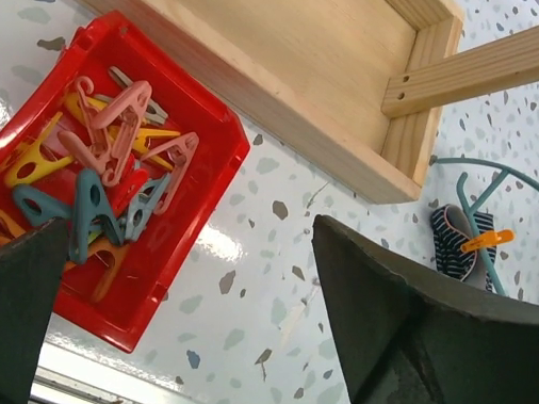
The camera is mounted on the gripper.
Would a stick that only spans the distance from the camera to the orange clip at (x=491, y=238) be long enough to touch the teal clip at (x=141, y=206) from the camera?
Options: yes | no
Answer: yes
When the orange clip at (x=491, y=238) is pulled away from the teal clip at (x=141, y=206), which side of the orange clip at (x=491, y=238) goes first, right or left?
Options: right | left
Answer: right
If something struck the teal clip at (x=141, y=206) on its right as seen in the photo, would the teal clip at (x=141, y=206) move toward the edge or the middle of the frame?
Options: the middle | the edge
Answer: the edge
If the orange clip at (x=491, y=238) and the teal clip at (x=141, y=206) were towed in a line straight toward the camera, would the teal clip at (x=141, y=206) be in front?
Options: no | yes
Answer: yes
